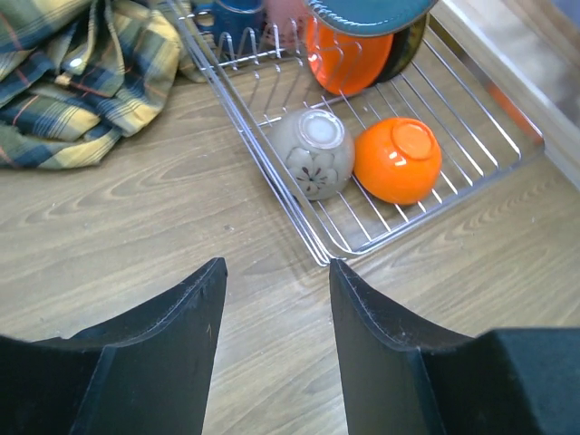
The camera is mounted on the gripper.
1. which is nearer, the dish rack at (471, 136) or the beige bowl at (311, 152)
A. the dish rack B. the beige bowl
B
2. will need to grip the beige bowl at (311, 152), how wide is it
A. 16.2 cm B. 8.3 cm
B
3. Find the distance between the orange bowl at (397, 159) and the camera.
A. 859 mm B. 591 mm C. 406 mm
C
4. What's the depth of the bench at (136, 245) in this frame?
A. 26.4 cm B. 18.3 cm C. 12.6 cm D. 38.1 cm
D
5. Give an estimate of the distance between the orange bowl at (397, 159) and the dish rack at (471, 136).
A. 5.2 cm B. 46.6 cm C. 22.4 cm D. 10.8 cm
C
